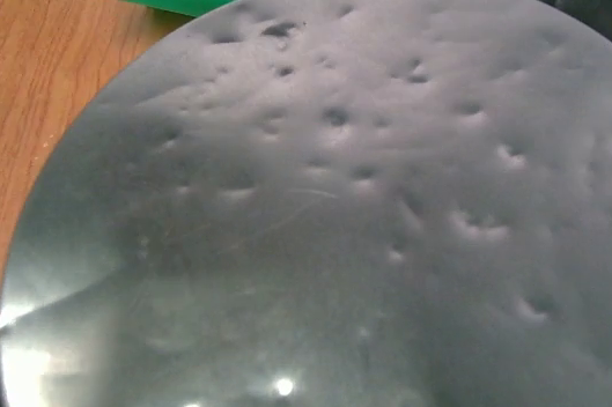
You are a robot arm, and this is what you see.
How far must the end effector travel sideways and vertically to aim directly at the round metal lid (centimeters)? Return JSON. Count right and down as positive. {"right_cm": 0.1, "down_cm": -4.4}
